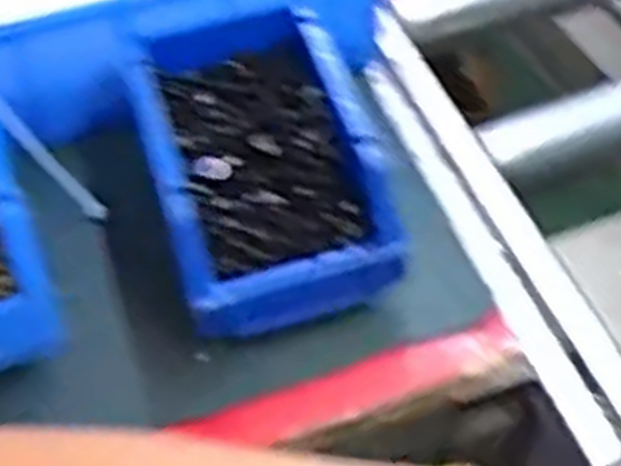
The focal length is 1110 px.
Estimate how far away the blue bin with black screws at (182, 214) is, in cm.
54.1
